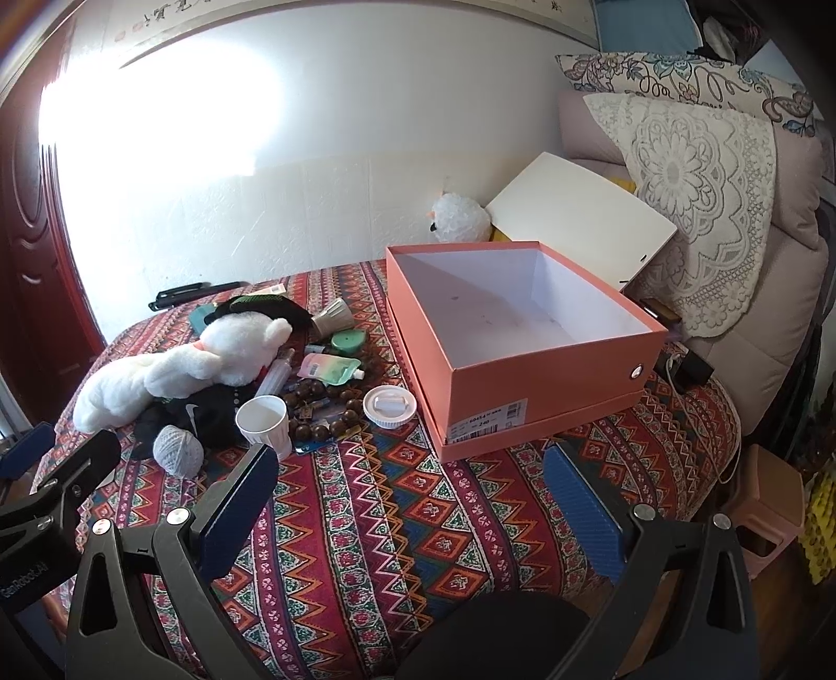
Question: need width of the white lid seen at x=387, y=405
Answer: Roughly 6.5 cm.

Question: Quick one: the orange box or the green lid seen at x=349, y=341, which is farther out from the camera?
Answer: I'd go with the orange box.

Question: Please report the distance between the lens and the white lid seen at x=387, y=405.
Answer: Maybe 39.6 cm.

